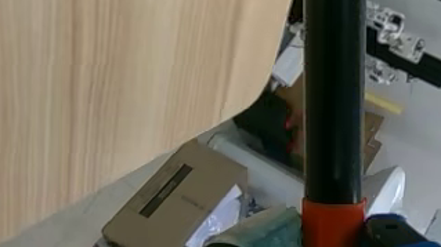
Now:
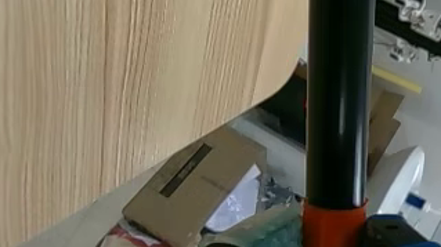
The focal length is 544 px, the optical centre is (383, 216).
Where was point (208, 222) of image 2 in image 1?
[187, 243]
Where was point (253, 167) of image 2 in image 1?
[234, 187]
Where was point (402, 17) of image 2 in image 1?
[381, 39]
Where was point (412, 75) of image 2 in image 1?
[392, 96]
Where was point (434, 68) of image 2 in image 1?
[413, 89]
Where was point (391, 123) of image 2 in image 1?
[373, 144]
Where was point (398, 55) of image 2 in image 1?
[378, 77]
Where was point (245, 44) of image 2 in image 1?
[214, 61]
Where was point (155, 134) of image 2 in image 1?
[123, 145]
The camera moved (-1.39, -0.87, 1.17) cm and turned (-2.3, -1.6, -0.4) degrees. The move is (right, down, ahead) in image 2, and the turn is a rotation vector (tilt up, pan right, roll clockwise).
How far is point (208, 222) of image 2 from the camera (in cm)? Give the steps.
Same point in image 1: (187, 243)
Lens distortion: small
Without the rotation = (187, 243) rotated by (2.3, 1.6, 0.4) degrees = (204, 220)
Parallax in x = 204 - 208 = -4 px, too small to triangulate
Depth by eye ≈ 181.6 cm
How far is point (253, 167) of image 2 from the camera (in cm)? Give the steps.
Same point in image 1: (234, 187)
Lens distortion: small
Without the rotation = (234, 187) rotated by (2.3, 1.6, 0.4) degrees = (250, 164)
Parallax in x = 250 - 253 = -3 px, too small to triangulate
Depth by eye ≈ 195.7 cm
